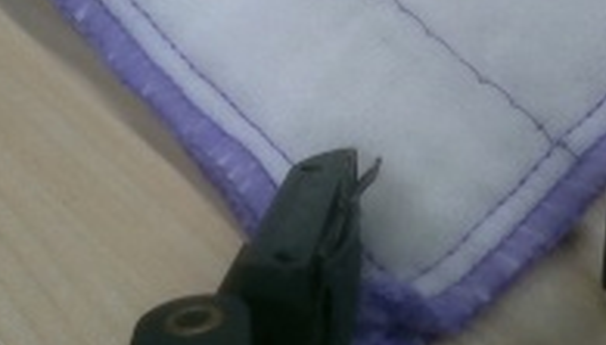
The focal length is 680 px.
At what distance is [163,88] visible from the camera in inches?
5.07

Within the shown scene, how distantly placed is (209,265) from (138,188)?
0.019 metres

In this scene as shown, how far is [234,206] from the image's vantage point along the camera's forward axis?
120 mm

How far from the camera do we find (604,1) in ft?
0.398

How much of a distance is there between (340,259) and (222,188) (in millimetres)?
48

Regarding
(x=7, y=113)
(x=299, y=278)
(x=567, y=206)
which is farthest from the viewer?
(x=7, y=113)

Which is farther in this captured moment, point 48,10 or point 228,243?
point 48,10

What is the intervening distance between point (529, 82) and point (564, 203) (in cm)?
2.4

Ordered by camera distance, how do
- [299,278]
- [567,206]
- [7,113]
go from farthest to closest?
[7,113] > [567,206] > [299,278]

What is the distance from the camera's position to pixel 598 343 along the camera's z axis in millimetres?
104

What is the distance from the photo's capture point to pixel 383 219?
0.377 feet

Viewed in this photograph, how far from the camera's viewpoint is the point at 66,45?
0.449ft

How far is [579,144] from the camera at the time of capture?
0.112 m

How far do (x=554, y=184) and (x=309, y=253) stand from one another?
58mm

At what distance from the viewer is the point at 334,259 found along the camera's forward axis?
0.076 m

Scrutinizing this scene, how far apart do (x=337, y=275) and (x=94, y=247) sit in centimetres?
5.9

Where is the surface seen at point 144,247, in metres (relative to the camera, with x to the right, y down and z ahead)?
(-0.026, 0.013, 0.121)

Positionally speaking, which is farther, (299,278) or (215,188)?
(215,188)

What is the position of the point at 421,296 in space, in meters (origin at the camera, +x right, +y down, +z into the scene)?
(0.019, 0.020, 0.108)

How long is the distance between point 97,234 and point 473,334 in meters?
0.066

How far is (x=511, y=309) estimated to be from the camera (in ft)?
0.355

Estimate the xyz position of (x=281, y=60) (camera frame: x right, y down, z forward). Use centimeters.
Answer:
(-0.4, -2.1, 12.9)
